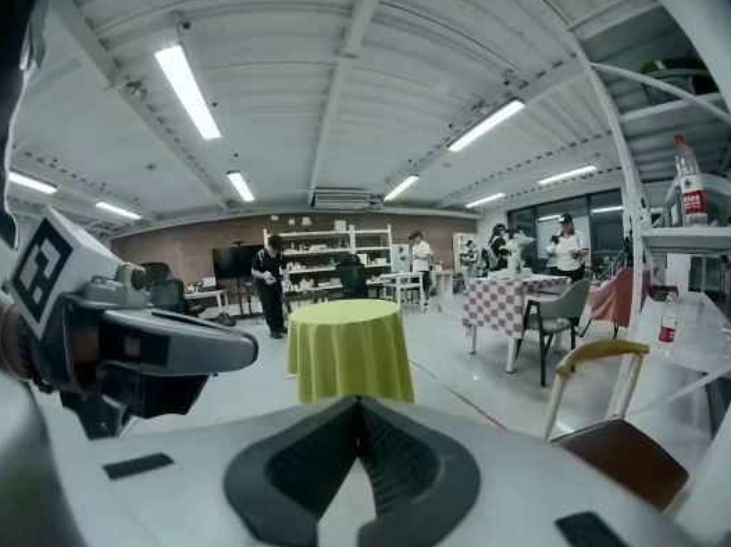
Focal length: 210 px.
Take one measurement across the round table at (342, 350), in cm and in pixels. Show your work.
Physical size ≈ 61.8 cm
Edges: (286, 351), (406, 350)
Size in the image = √((406 − 286)² + (351 − 350)²) = 120 px
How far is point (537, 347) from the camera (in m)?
1.794
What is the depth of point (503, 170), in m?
3.458
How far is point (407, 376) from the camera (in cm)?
103.0
